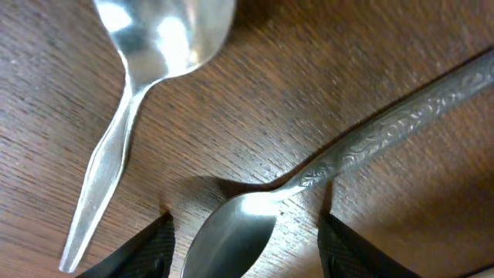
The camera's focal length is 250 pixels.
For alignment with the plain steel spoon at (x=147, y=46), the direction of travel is left.
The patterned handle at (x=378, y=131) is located 6 centimetres from the end effector's fingertips.
